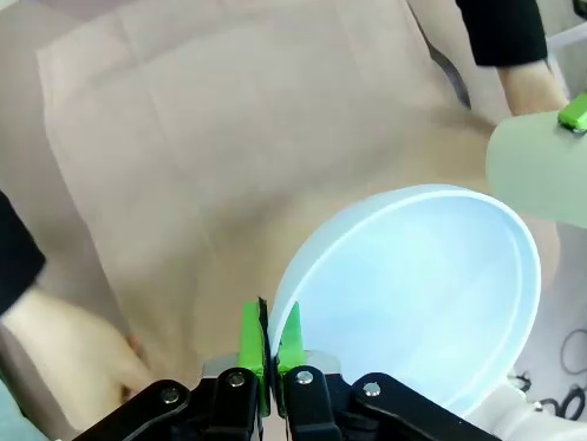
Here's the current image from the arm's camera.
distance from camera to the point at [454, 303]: 6.6 inches
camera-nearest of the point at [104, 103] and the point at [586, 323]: the point at [104, 103]
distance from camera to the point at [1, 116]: 14.1 inches
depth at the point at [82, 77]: 14.9 inches
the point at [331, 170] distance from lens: 17.3 inches
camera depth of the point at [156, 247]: 15.8 inches
